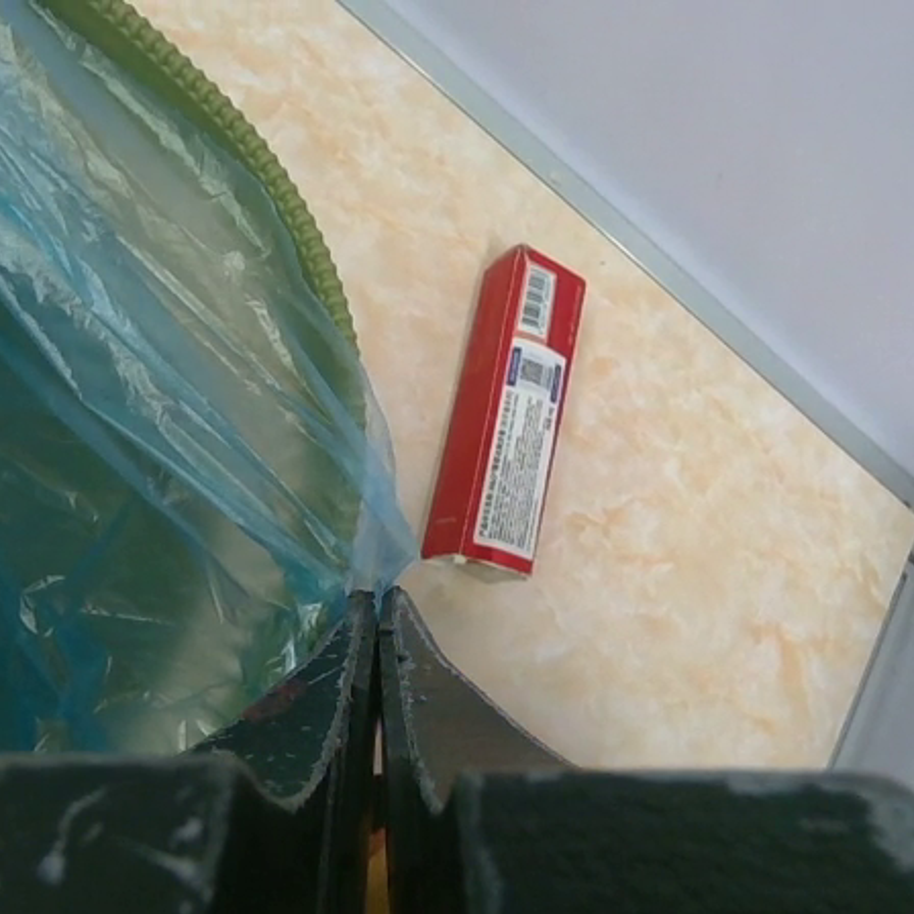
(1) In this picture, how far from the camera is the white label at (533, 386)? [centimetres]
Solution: 44.0 cm
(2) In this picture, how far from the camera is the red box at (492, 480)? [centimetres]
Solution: 42.0 cm
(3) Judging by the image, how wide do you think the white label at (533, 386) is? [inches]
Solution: 1.3 in
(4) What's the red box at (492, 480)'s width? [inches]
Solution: 2.4 in
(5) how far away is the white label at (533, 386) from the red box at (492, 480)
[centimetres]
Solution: 6.1 cm
